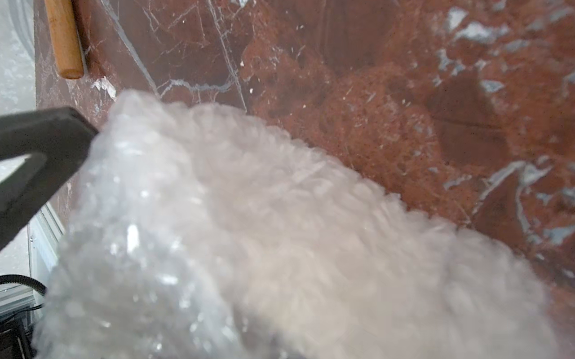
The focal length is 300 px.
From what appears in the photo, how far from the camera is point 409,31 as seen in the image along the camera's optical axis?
0.384 ft

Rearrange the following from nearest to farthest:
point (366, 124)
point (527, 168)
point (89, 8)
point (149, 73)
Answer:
point (527, 168) → point (366, 124) → point (149, 73) → point (89, 8)

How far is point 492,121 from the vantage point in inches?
4.13

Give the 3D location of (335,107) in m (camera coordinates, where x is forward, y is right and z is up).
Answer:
(0.140, 0.022, 0.031)

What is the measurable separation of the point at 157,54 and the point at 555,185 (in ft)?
0.778

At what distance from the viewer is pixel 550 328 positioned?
102 millimetres

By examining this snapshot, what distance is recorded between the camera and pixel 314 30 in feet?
0.465

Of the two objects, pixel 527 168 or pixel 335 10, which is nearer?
pixel 527 168

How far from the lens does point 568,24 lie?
0.298ft

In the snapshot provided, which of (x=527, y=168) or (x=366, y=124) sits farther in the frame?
(x=366, y=124)

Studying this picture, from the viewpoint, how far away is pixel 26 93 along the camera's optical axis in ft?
1.543

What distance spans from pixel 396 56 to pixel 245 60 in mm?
85

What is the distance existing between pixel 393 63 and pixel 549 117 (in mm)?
53

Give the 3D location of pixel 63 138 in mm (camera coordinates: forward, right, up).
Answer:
(85, -64, 11)

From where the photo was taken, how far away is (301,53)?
5.81 inches

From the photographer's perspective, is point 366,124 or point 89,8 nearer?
point 366,124

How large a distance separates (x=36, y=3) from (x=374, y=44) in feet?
1.470

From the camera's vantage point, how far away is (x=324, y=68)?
14.1 cm

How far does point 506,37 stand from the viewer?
10.0 cm

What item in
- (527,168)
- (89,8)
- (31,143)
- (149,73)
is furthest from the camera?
(89,8)

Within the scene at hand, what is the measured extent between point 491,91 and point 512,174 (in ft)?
0.089

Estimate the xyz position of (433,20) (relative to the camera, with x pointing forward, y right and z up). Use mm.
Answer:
(112, 53, 54)

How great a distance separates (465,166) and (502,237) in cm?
2.6
